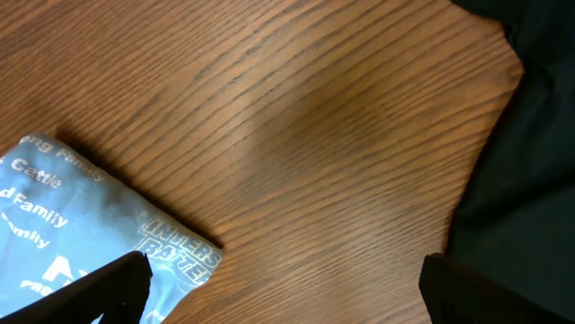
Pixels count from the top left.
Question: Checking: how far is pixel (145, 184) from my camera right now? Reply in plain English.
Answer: 10.1 inches, roughly.

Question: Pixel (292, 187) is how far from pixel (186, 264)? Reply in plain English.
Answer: Somewhere around 4.4 inches.

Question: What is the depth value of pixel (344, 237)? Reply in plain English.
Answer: 10.4 inches or so.

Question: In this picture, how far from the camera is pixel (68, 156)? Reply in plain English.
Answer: It's about 8.7 inches away.

